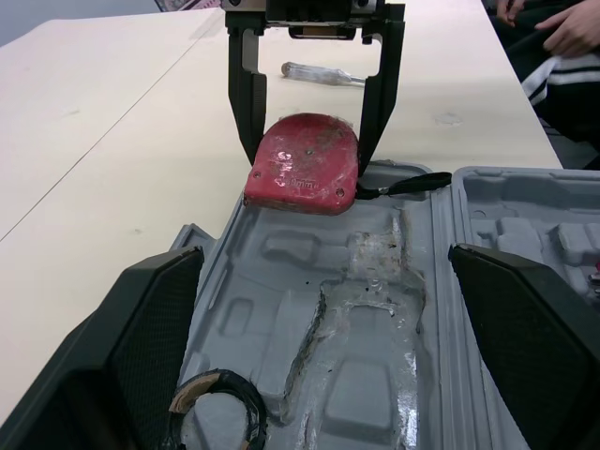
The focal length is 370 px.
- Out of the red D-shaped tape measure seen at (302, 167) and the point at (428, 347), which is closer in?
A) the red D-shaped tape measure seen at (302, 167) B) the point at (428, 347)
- B
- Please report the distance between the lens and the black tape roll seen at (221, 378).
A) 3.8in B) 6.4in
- B
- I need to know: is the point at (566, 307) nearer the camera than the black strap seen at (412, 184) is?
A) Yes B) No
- A
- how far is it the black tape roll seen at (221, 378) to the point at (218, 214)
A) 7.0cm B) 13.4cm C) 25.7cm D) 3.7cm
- B
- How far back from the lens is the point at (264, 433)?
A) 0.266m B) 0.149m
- B
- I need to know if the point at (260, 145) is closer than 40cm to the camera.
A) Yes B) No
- A
